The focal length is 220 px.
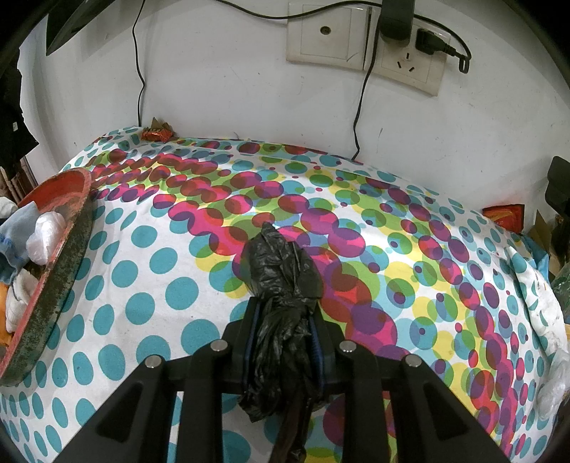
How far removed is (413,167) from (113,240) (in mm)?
334

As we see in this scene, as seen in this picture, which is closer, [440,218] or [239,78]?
[440,218]

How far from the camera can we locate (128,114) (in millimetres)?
294

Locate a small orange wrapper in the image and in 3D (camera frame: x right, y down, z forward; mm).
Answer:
(157, 134), at (-203, -184, 284)

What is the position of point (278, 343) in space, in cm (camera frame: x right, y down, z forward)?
(-0.1, 4.0, 8.3)

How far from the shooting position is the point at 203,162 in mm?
240

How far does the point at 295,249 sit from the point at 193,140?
0.890 feet

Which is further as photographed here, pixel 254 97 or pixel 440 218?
pixel 254 97

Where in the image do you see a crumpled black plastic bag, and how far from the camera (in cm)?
(281, 281), 10.7 cm

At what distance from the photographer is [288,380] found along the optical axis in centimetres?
7.5

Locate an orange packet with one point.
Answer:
(504, 216)

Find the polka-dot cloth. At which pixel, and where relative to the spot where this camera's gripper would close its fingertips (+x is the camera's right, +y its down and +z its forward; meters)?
(392, 249), offset (0.089, -0.034, 0.032)

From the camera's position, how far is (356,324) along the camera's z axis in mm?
123

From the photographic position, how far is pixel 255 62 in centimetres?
19.0

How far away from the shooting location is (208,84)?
8.91 inches

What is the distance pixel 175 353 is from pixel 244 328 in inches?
2.37

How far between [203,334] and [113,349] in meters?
0.069

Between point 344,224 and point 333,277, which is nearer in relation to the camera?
point 333,277

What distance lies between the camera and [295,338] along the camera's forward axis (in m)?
0.084

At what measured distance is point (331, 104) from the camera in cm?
20.7

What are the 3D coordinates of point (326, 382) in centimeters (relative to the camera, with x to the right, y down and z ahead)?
(1.5, 4.5, 6.1)
